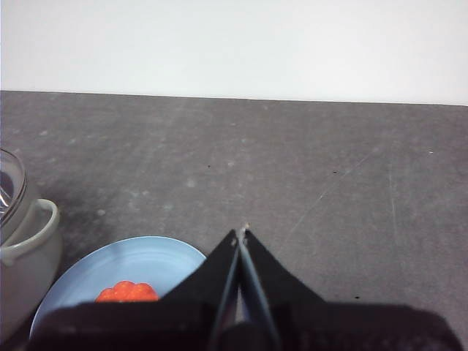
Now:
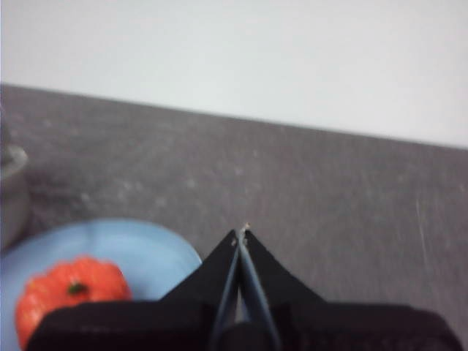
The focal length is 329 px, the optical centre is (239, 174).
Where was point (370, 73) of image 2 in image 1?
[344, 43]
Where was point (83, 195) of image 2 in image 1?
[99, 211]
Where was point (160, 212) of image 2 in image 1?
[169, 218]
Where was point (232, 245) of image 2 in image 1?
on the gripper
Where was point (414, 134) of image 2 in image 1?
[390, 96]
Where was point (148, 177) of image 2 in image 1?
[151, 182]
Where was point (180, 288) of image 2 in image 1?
on the gripper
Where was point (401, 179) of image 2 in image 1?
[376, 150]
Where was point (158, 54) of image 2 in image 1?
[135, 44]
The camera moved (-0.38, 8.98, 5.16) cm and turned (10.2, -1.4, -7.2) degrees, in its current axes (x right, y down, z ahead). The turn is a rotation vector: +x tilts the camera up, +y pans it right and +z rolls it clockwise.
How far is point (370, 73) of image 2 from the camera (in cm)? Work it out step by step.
Same point in image 1: (344, 43)
Lens distortion: small
Corrected for the turn = (344, 43) rotated by (-10.2, 1.4, 7.2) degrees = (359, 120)
Disparity in y = 120 − 73 = 47 px
Pixels from centre = 120 − 174 = -54 px
Depth = (focal length × move down − pixels from centre × move ahead) ÷ disparity = (329 × 8.98 − (-54) × 5.16) ÷ 47 = (2954.42 − (-278.64)) ÷ 47 = 3233.06 ÷ 47 = 68.8 cm
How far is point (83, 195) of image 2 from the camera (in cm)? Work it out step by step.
Same point in image 1: (99, 211)
Lens distortion: small
Corrected for the turn = (99, 211) rotated by (-10.2, 1.4, 7.2) degrees = (97, 253)
Disparity in y = 253 − 195 = 58 px
Pixels from centre = 253 − 174 = 79 px
Depth = (focal length × move down − pixels from centre × move ahead) ÷ disparity = (329 × 8.98 − 79 × 5.16) ÷ 58 = (2954.42 − 407.64) ÷ 58 = 2546.78 ÷ 58 = 43.9 cm
